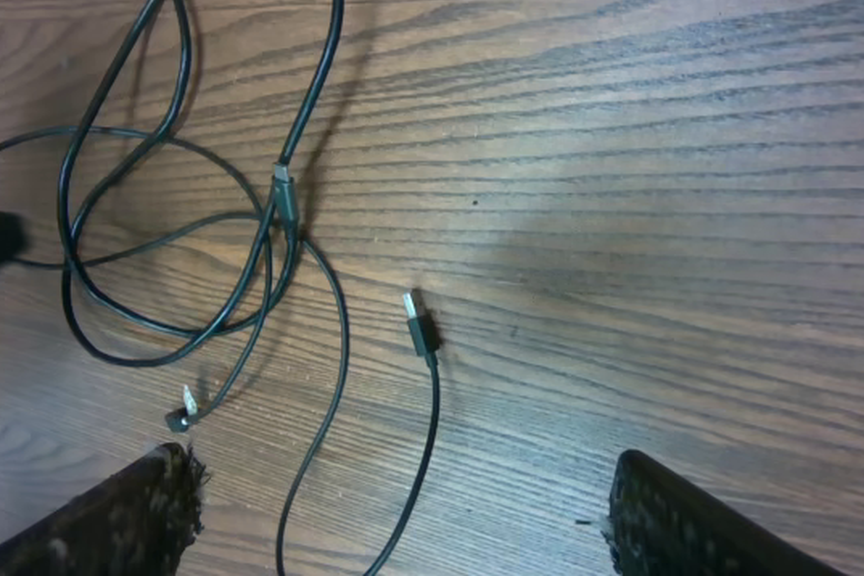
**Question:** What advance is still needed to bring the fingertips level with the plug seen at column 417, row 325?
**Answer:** That'd be 0.146 meters.

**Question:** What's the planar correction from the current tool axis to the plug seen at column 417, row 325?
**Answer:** Move 0.002 meters right and 0.050 meters down.

